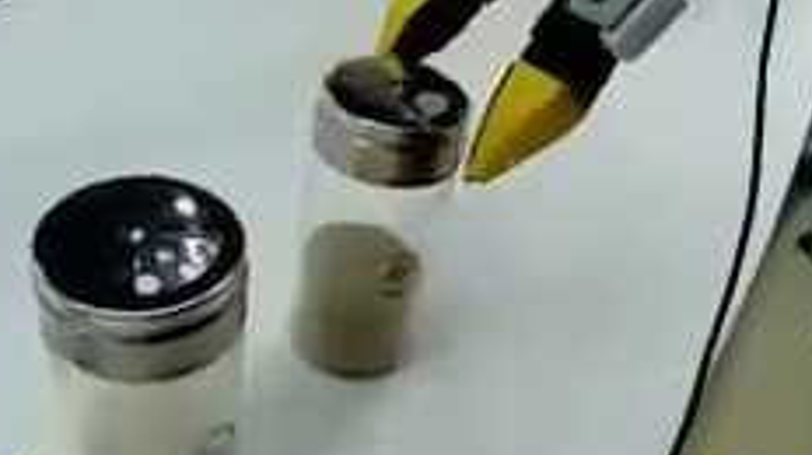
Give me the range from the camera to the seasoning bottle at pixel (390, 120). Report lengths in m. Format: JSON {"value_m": 0.251}
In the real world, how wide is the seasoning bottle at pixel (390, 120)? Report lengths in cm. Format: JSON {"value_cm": 4.4}
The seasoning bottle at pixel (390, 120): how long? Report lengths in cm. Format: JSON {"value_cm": 12.7}
